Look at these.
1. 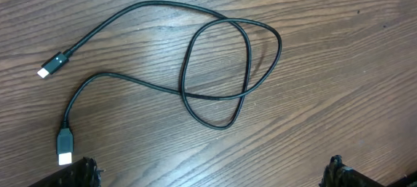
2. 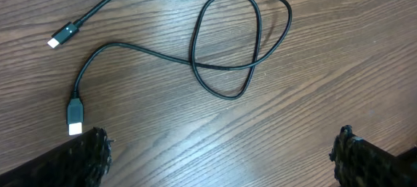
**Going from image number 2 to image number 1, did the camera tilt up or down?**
Up

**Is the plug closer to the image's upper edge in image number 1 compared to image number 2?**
No

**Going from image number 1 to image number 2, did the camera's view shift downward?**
Yes

